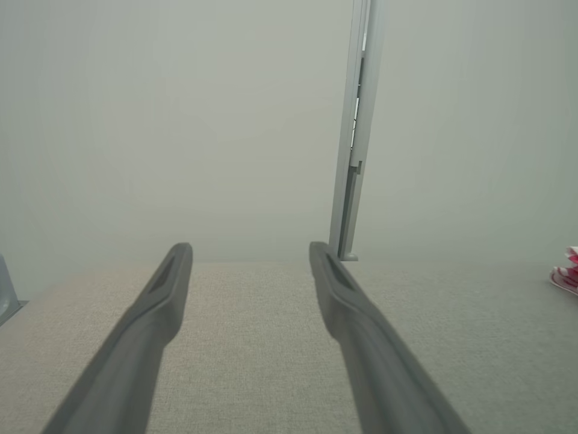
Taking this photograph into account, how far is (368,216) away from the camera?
0.83 metres

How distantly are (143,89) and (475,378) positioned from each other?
77.9cm

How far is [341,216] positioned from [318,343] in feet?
1.79

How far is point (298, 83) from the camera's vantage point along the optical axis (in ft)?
2.31

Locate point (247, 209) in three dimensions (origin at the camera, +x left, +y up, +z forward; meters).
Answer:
(0.108, 0.020, 0.783)

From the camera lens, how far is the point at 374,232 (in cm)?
85.2

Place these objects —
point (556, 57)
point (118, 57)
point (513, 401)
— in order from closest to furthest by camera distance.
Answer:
point (513, 401)
point (118, 57)
point (556, 57)

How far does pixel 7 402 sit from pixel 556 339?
55.8cm

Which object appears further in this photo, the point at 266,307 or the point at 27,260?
the point at 27,260

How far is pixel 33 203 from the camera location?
27.85 inches

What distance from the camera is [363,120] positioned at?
2.473ft

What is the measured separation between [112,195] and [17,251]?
1.128 feet

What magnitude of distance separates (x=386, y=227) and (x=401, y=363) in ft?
2.71

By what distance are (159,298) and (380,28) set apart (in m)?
0.80

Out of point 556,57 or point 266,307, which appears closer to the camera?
point 266,307

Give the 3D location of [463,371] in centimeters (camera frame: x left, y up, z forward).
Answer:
(-16.6, -14.7, 28.7)

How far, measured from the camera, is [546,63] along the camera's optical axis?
0.75 metres

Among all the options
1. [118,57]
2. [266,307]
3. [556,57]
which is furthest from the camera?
[556,57]

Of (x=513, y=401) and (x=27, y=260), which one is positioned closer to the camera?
(x=513, y=401)

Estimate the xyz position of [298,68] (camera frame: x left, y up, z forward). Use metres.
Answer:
(-0.021, 0.340, 0.695)

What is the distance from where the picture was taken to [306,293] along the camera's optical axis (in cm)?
40.6

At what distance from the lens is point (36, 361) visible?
0.26 metres

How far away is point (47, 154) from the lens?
676 millimetres
